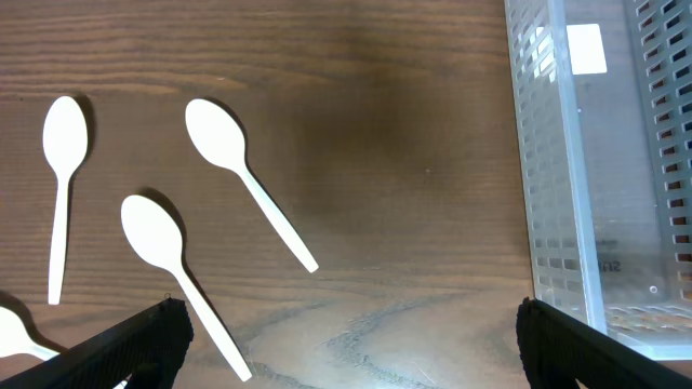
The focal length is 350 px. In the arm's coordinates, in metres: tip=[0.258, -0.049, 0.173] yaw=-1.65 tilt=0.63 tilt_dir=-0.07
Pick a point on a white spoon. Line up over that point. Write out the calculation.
White spoon: at (217, 136)
Where the gripper would land: (350, 277)
Gap right in the picture ≈ -0.111 m
Gap up in the picture ≈ 0.115 m
Picture right, in the arm's axes = (cos(yaw), sin(yaw)) = (cos(-1.65), sin(-1.65)) = (-0.079, -0.997)
Picture up, in the arm's axes = (-sin(yaw), cos(yaw)) = (0.997, -0.079)
Move = gap right · picture right + gap up · picture up = -0.111 · (-0.079, -0.997) + 0.115 · (0.997, -0.079) = (0.123, 0.102) m
New position = tip + move = (0.258, -0.049) + (0.123, 0.102) = (0.381, 0.053) m
Distance to move = √(0.123² + 0.102²) = 0.160 m
Lined up before moving (within 0.02 m)? 0.160 ≥ 0.02, so no
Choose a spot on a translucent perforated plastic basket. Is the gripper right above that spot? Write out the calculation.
Translucent perforated plastic basket: at (603, 95)
Where the gripper would land: (350, 277)
Gap right in the picture ≈ 0.211 m
Gap up in the picture ≈ 0.150 m
Picture right, in the arm's axes = (cos(yaw), sin(yaw)) = (cos(-1.65), sin(-1.65)) = (-0.079, -0.997)
Picture up, in the arm's axes = (-sin(yaw), cos(yaw)) = (0.997, -0.079)
Move = gap right · picture right + gap up · picture up = 0.211 · (-0.079, -0.997) + 0.150 · (0.997, -0.079) = (0.133, -0.222) m
New position = tip + move = (0.258, -0.049) + (0.133, -0.222) = (0.391, -0.271) m
Distance to move = √(0.133² + (-0.222)²) = 0.259 m
Lined up (within 0.02 m)? 0.259 ≥ 0.02, so no
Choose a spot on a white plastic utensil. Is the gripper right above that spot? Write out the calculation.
White plastic utensil: at (66, 136)
Where the gripper would land: (350, 277)
Gap right in the picture ≈ -0.242 m
Gap up in the picture ≈ 0.115 m
Picture right, in the arm's axes = (cos(yaw), sin(yaw)) = (cos(-1.65), sin(-1.65)) = (-0.079, -0.997)
Picture up, in the arm's axes = (-sin(yaw), cos(yaw)) = (0.997, -0.079)
Move = gap right · picture right + gap up · picture up = -0.242 · (-0.079, -0.997) + 0.115 · (0.997, -0.079) = (0.134, 0.232) m
New position = tip + move = (0.258, -0.049) + (0.134, 0.232) = (0.392, 0.183) m
Distance to move = √(0.134² + 0.232²) = 0.268 m
Lined up (within 0.02 m)? 0.268 ≥ 0.02, so no
